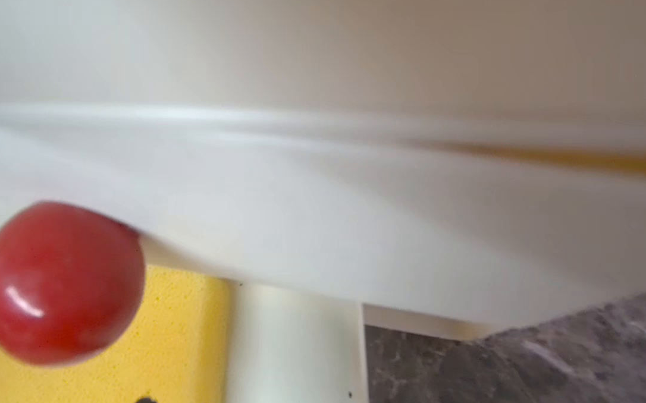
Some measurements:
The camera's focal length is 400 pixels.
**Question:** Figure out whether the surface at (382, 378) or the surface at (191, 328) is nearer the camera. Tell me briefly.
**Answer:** The surface at (191, 328).

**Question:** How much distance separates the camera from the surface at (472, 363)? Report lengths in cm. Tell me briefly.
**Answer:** It's about 17.0 centimeters away.

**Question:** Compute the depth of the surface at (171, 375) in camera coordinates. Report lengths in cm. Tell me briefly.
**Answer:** That's 14.3 centimeters.

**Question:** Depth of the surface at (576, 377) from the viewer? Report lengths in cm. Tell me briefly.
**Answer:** 16.6 centimeters from the camera.

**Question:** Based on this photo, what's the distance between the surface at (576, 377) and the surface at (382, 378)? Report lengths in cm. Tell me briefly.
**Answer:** Straight line: 6.9 centimeters.

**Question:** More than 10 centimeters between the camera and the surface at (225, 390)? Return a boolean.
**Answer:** True

